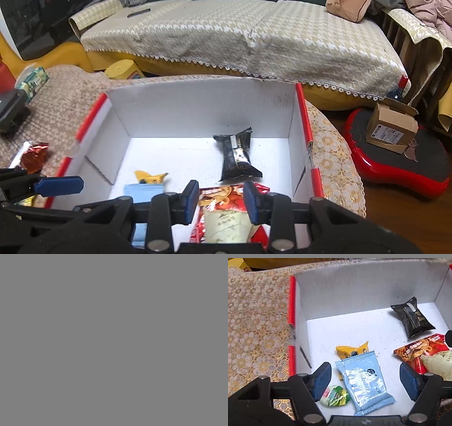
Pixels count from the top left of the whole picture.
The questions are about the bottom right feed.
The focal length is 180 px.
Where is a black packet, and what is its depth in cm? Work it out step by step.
Pixel: (413, 319)
Edge pixels: (404, 303), (422, 333)
Span in the image = √((422 − 404)² + (333 − 303)²) = 35 px
Real span ≈ 6.4 cm
Depth = focal length × real span ÷ span in the image = 180 × 6.4 ÷ 35 = 32.9 cm
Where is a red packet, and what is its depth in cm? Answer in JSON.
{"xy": [418, 352], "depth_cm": 26.1}
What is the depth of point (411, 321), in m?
0.31
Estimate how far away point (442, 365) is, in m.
0.22
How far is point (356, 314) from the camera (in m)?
0.34
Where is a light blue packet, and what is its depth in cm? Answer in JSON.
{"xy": [365, 384], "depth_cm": 23.5}
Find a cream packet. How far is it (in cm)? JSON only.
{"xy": [446, 367], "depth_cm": 21.3}
